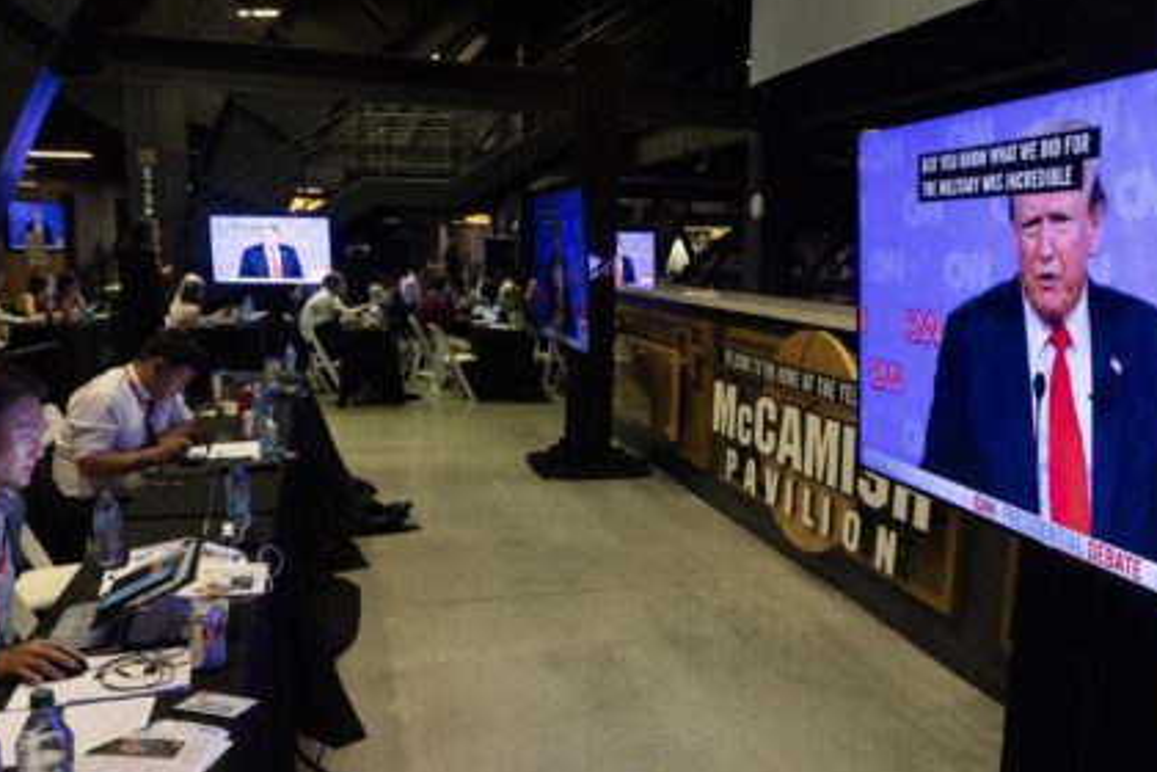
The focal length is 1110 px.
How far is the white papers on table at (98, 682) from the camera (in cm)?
222.7
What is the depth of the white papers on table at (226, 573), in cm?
287.5
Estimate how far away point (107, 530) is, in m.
2.95
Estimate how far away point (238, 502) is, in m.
3.49
